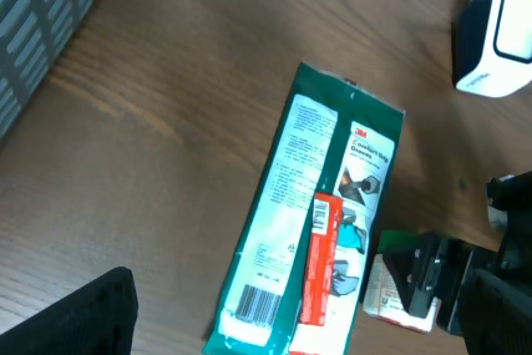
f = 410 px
I need the approach-axis distance from the fingertips to the green pack at 339,128. Measure in metres. Leave out the unit.
0.328
Is the green pack at 339,128 positioned to the left or right of the gripper in this frame?
right
